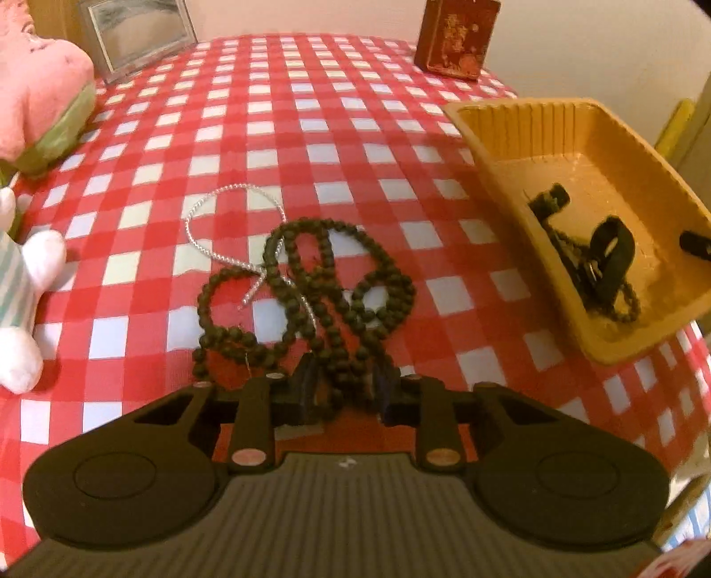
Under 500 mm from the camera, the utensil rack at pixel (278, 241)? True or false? I can't tell, because I don't see any utensil rack.
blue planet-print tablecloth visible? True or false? False
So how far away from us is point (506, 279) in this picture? 222 mm or so.
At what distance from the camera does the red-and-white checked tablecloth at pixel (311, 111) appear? The depth is 330 mm.
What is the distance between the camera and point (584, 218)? About 256 mm from the camera.
